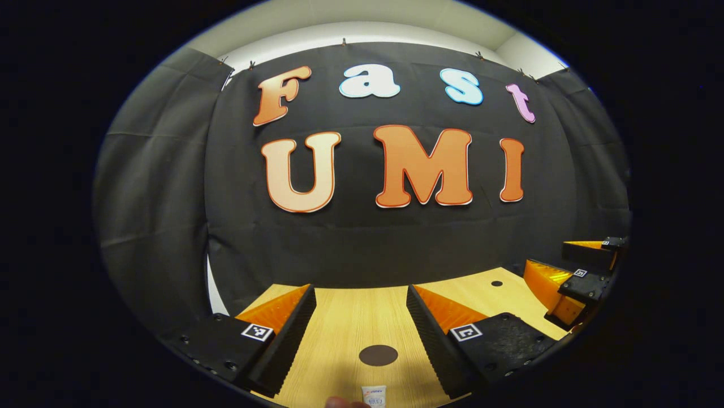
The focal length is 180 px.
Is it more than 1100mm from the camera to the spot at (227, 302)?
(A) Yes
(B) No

B

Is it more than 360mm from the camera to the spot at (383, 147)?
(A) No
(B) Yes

B

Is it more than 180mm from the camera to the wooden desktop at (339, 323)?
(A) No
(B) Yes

B

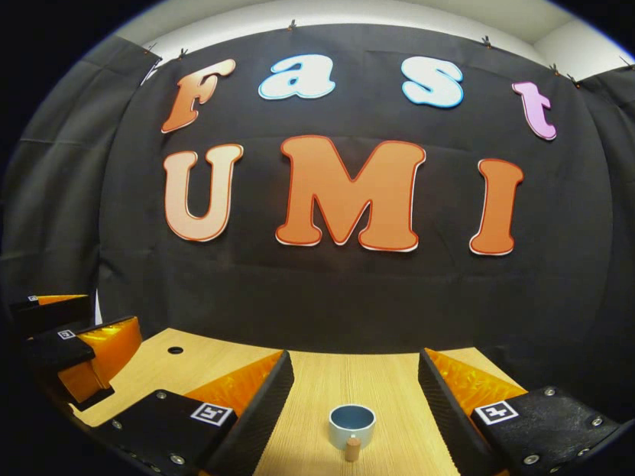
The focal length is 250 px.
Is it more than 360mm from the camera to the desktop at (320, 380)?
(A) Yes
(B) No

A

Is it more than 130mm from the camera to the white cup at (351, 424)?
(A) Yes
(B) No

A

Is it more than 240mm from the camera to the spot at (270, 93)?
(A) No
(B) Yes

B

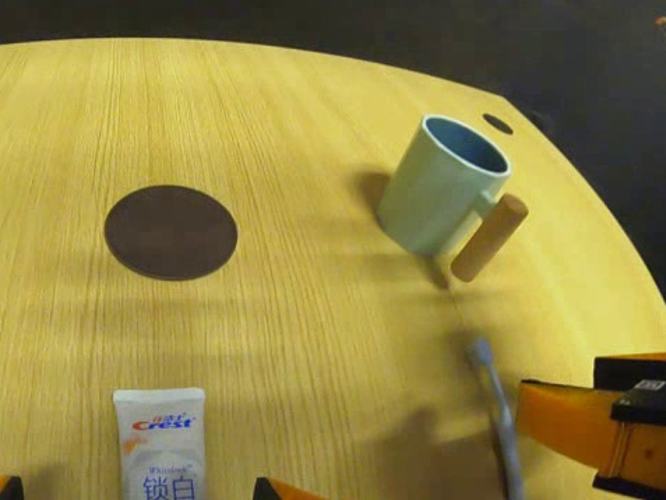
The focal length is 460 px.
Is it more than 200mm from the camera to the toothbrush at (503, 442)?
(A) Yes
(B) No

A

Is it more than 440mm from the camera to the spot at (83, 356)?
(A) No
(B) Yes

A

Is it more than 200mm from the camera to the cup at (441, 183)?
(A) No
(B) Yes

B

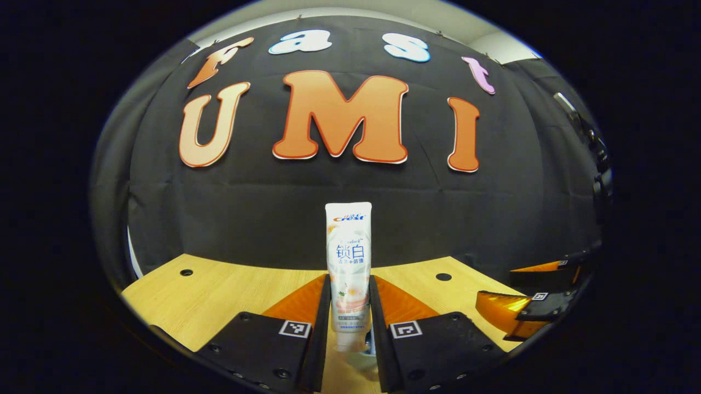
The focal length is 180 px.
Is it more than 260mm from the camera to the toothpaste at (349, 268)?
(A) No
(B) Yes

A

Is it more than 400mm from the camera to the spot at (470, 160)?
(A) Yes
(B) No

A

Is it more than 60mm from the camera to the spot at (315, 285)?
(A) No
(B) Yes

B

